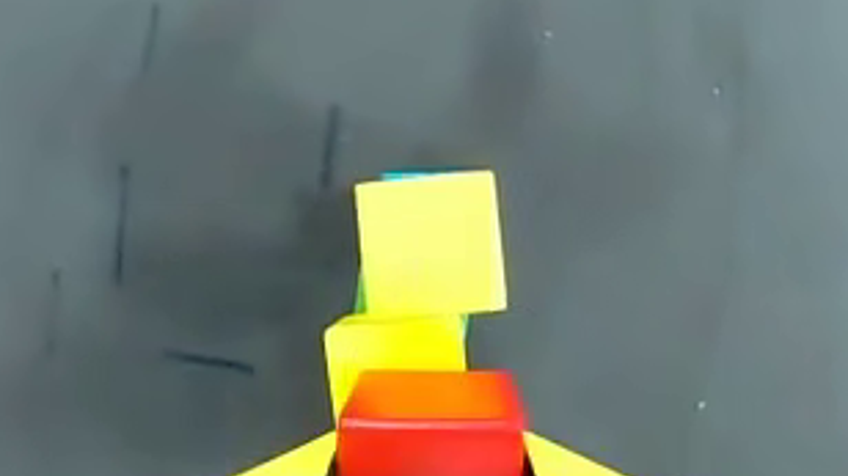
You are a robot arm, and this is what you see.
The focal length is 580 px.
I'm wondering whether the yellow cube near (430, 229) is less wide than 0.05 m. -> yes
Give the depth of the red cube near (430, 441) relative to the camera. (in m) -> 0.095 m
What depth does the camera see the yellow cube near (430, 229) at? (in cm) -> 12.4 cm
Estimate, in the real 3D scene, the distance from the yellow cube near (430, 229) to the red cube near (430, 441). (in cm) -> 4.6 cm
